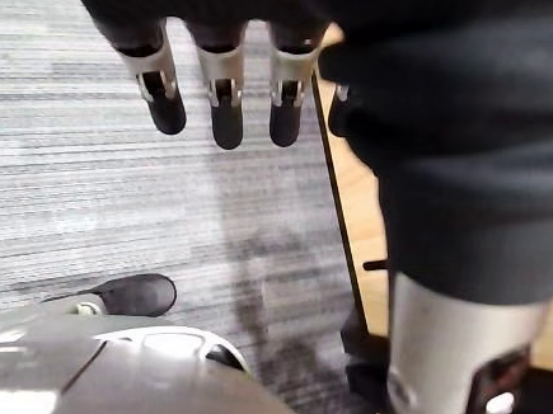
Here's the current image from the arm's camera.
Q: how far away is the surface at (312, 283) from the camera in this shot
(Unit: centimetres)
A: 64.6
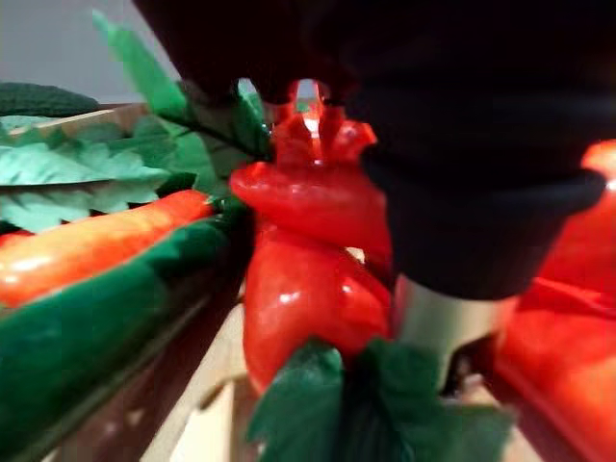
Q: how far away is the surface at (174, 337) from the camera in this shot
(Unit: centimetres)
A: 11.5
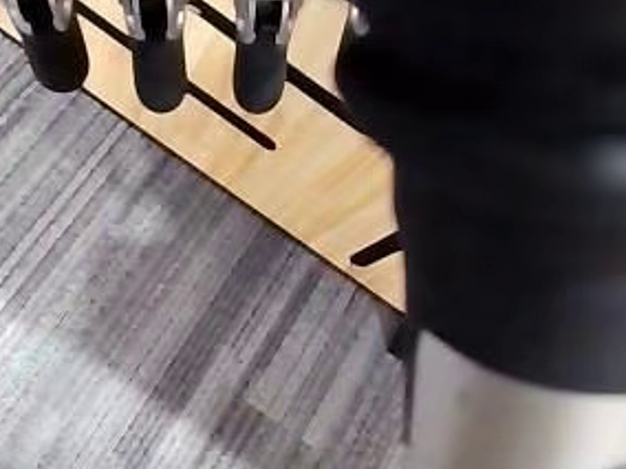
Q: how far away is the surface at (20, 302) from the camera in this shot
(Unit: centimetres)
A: 54.9
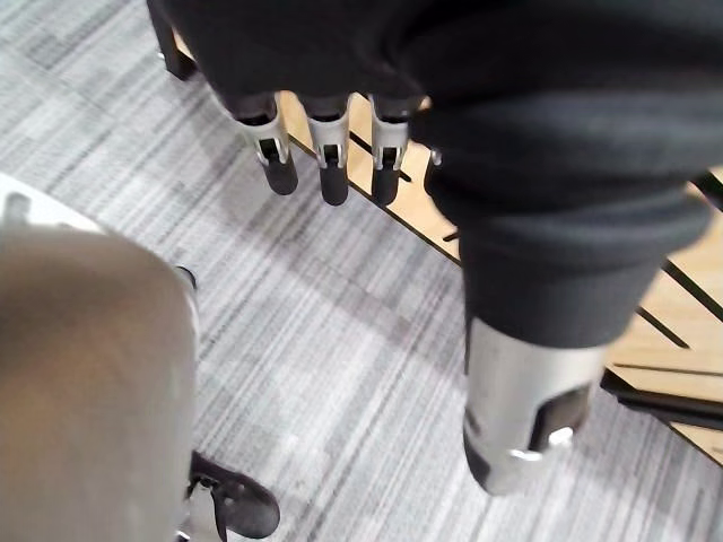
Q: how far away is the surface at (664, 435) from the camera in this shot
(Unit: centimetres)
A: 78.8
